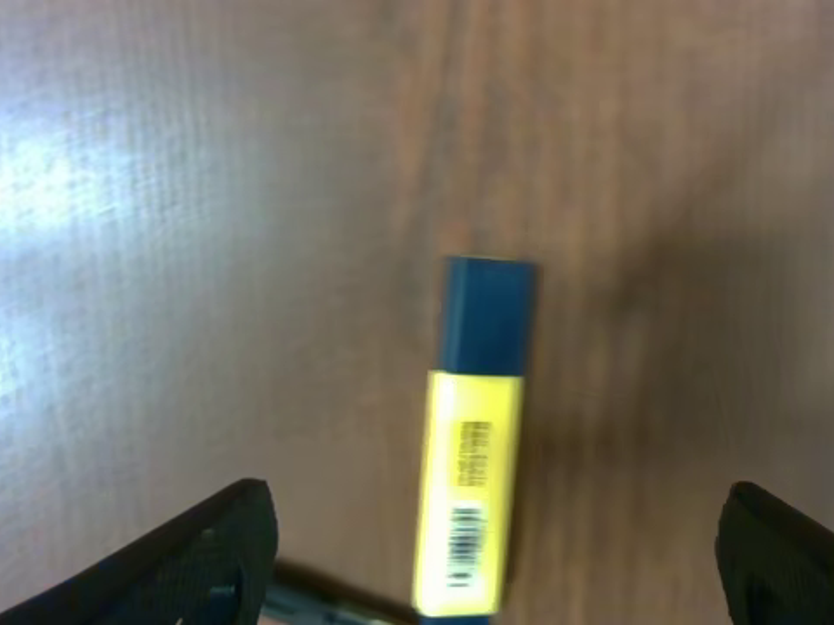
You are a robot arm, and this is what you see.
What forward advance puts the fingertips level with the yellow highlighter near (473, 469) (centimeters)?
About 5.6 cm, forward only.

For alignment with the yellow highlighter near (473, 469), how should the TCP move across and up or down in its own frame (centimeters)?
It's 0.5 cm to the left and 4.1 cm down in the gripper's frame.

